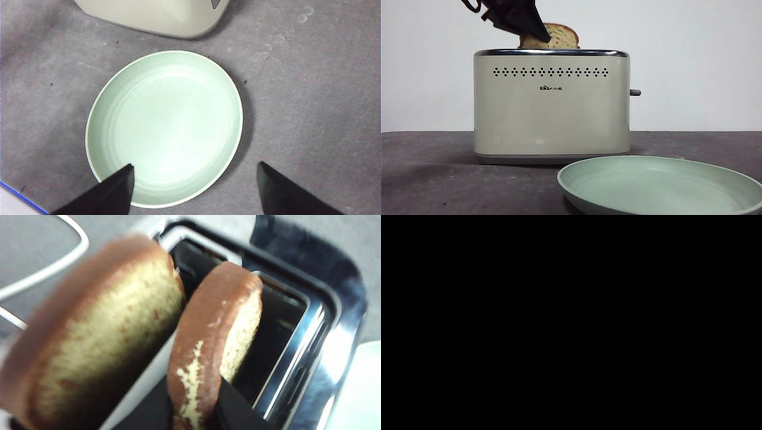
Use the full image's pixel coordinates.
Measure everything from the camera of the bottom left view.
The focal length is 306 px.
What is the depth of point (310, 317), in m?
0.173
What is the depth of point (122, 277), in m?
0.133
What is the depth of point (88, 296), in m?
0.124
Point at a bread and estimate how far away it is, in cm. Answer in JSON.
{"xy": [215, 342], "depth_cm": 8.2}
